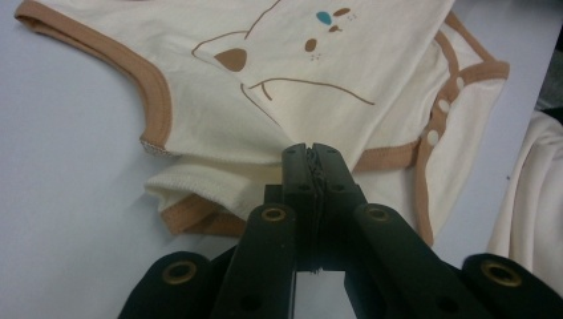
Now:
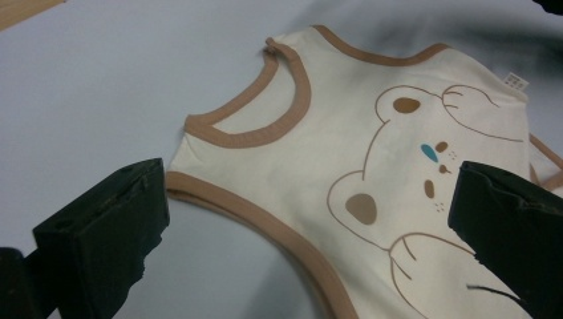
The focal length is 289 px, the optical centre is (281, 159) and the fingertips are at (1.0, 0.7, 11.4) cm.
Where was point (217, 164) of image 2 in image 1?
[90, 8]
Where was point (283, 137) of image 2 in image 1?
out of view
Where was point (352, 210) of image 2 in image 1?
[222, 60]
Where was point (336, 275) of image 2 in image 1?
[169, 97]
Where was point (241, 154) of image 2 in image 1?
[119, 3]
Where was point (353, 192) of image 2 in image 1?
[230, 47]
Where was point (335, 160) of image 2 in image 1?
[221, 19]
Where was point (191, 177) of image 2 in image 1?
[52, 10]
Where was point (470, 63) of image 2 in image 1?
out of view
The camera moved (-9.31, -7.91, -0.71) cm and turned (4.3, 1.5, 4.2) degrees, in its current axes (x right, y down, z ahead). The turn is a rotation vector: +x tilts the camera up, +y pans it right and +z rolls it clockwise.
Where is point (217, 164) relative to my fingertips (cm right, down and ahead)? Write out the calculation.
Same point in image 1: (90, 8)
Lens distortion: small
With the camera's turn undone = (90, 8) rotated by (-4.3, -1.5, -4.2) degrees = (76, 46)
Shift in x = 76 − 217 = -141 px
Pixels from centre = 76 − 281 = -205 px
Depth = (focal length × move right − pixels from centre × move ahead) ÷ shift = (289 × (-9.31) − (-205) × (-0.71)) ÷ (-141) = (-2690.59 − 145.55) ÷ (-141) = -2836.14 ÷ (-141) = 20.1 cm
Right of the camera = (x − centre x) × depth ÷ focal length = (217 − 281) × 20.1 ÷ 289 = -4.5 cm
Down from the camera = (y − centre y) × depth ÷ focal length = (164 − 159) × 20.1 ÷ 289 = 0.3 cm
Offset = (right, down, depth) − fingertips = (-4.5, 0.3, 20.1) − (1.0, 0.7, 11.4) = (-5.5, -0.4, 8.7) cm
If I closed now, would that point be between the fingertips? no
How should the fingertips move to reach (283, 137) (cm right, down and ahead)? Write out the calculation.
Same point in image 1: out of view, so can't triangulate
Depth by eye ≈ 21.7 cm
Right of the camera = (x − centre x) × depth ÷ focal length = (283 − 281) × 21.7 ÷ 289 = 0.2 cm
Down from the camera = (y − centre y) × depth ÷ focal length = (137 − 159) × 21.7 ÷ 289 = -1.7 cm
Offset = (right, down, depth) − fingertips = (0.2, -1.7, 21.7) − (1.0, 0.7, 11.4) = (-0.8, -2.4, 10.3) cm
If I closed now, would that point be between the fingertips? no
